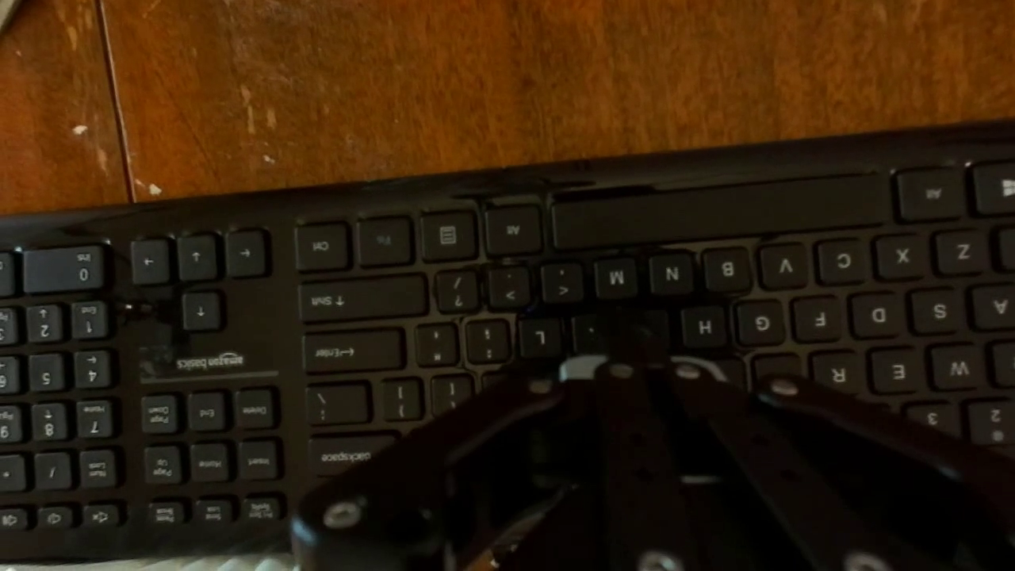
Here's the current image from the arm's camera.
**Determine the physical width of the spacebar. Report lengths in cm.**
1.7 cm

**Tell me the actual length of the spacebar. Report lengths in cm.**
11.0 cm

